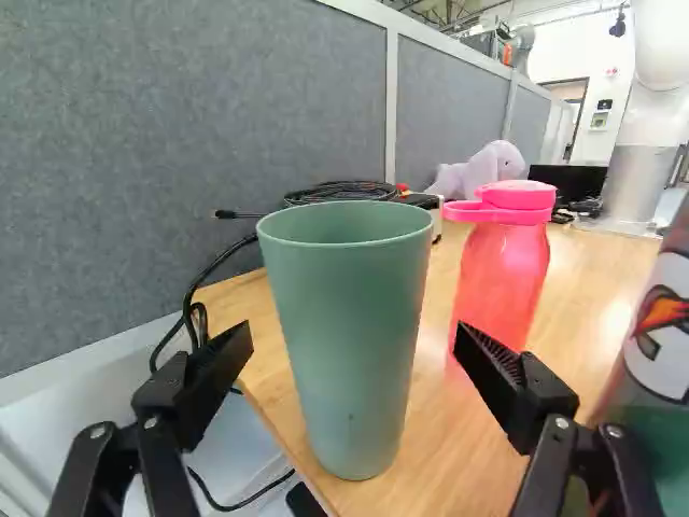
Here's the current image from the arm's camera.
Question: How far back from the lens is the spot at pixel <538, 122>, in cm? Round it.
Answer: 149 cm.

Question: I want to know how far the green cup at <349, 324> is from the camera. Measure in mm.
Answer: 108 mm.

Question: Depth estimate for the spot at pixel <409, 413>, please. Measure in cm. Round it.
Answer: 20 cm.

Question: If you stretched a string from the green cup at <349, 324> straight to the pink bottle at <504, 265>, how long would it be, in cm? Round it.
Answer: 15 cm.

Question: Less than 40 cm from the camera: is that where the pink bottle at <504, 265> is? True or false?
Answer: True.

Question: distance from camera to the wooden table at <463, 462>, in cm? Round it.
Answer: 17 cm.

